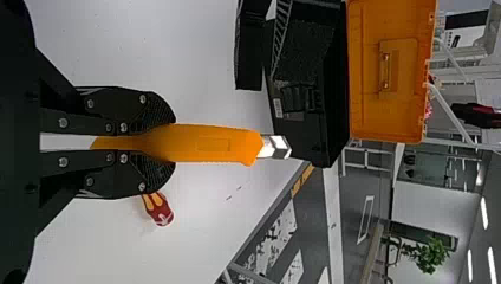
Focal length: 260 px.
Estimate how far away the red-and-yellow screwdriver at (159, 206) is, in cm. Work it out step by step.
Physical span ≈ 2.9 cm
Endpoints: (148, 212), (167, 203)
Apparent span = √((167 - 148)² + (212 - 203)²) = 21 px
Depth = focal length · physical span / apparent span = 260 · 2.9 / 21 = 35.9 cm
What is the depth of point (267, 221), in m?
2.226
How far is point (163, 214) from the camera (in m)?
0.373
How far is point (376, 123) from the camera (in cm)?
72.4
